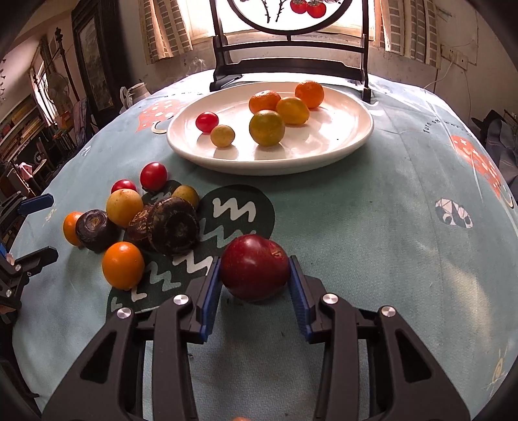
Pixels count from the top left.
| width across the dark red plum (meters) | 0.040 |
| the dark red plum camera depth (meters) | 0.098 |
